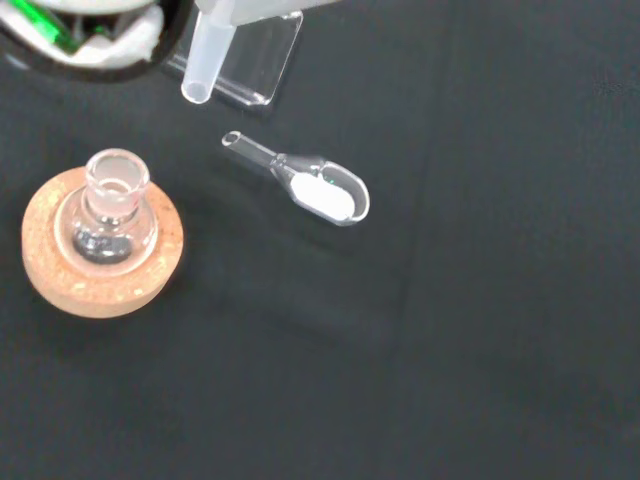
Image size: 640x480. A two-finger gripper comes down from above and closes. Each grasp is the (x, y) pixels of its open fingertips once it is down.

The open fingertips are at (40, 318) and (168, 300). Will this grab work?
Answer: No

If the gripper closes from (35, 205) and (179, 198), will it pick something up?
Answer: Yes

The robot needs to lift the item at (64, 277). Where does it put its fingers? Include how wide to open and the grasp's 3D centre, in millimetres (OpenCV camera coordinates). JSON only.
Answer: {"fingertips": [[26, 174], [188, 194]], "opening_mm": 73, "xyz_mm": [-101, -27, 294]}

